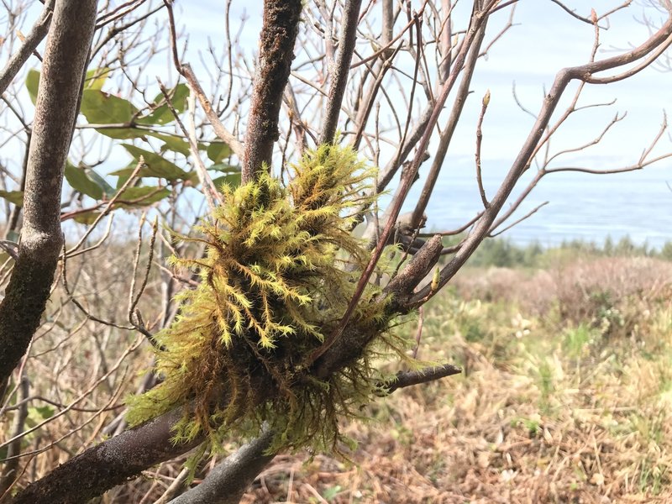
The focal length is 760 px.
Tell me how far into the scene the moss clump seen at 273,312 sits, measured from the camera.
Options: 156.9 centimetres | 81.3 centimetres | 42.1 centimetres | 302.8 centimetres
42.1 centimetres
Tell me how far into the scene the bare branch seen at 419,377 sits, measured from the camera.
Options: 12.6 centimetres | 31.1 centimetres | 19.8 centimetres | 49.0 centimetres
49.0 centimetres
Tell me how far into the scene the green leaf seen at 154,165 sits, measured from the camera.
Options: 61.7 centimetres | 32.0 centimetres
61.7 centimetres
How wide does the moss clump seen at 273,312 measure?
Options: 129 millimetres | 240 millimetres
129 millimetres
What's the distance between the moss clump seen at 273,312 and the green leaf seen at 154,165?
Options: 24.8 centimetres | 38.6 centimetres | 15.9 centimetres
24.8 centimetres
